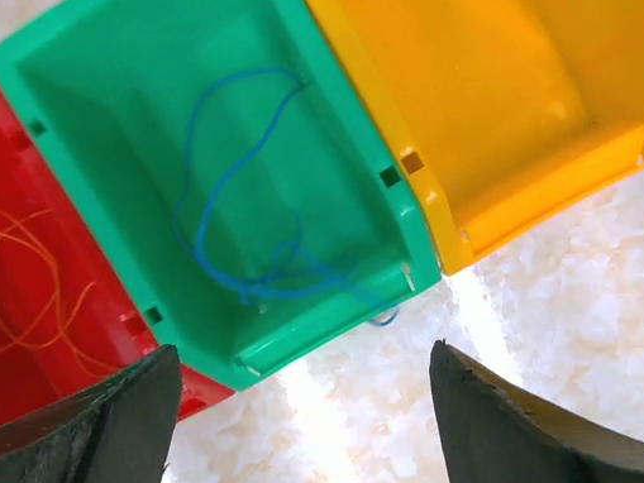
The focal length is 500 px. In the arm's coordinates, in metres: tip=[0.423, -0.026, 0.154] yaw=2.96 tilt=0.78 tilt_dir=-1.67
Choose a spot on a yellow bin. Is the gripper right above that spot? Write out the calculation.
Yellow bin: pixel (516, 95)
Where the gripper would land: (325, 310)
Error right in the image ~ 0.097 m
Error up in the image ~ 0.109 m
Image right, in the arm's axes = (cos(yaw), sin(yaw)) = (cos(2.96), sin(2.96)) = (-0.984, 0.181)
Image up, in the arm's axes = (-sin(yaw), cos(yaw)) = (-0.181, -0.984)
Move = error right * image right + error up * image up = 0.097 * (-0.984, 0.181) + 0.109 * (-0.181, -0.984) = (-0.115, -0.090) m
New position = tip + move = (0.423, -0.026) + (-0.115, -0.090) = (0.308, -0.116) m
Distance to move = sqrt((-0.115)**2 + (-0.090)**2) = 0.146 m
Lined up (within 0.02 m)? 0.146 >= 0.02, so no
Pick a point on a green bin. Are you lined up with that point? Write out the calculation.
Green bin: pixel (106, 76)
Where the gripper would land: (325, 310)
Error right in the image ~ -0.106 m
Error up in the image ~ 0.112 m
Image right, in the arm's axes = (cos(yaw), sin(yaw)) = (cos(2.96), sin(2.96)) = (-0.984, 0.181)
Image up, in the arm's axes = (-sin(yaw), cos(yaw)) = (-0.181, -0.984)
Move = error right * image right + error up * image up = -0.106 * (-0.984, 0.181) + 0.112 * (-0.181, -0.984) = (0.084, -0.129) m
New position = tip + move = (0.423, -0.026) + (0.084, -0.129) = (0.507, -0.155) m
Distance to move = sqrt(0.084**2 + (-0.129)**2) = 0.154 m
Lined up (within 0.02 m)? 0.154 >= 0.02, so no
